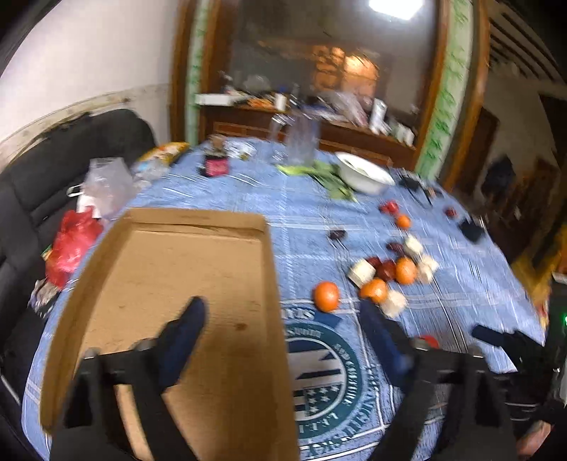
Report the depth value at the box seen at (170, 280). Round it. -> 22 centimetres
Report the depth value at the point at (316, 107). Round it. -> 104 centimetres
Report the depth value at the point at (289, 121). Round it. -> 44 centimetres
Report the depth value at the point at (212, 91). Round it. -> 103 centimetres
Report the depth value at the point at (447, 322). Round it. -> 22 centimetres
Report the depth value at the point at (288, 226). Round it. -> 34 centimetres
